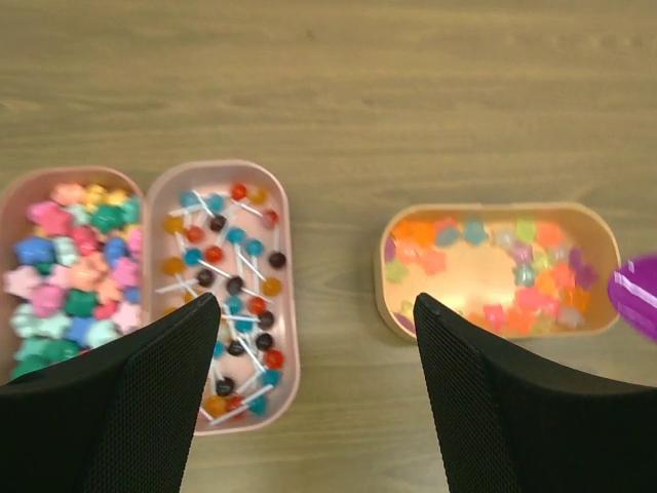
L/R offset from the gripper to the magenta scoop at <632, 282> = Right by 18 cm.
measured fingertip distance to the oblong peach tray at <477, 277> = 23 cm.
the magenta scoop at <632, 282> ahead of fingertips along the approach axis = 5 cm.
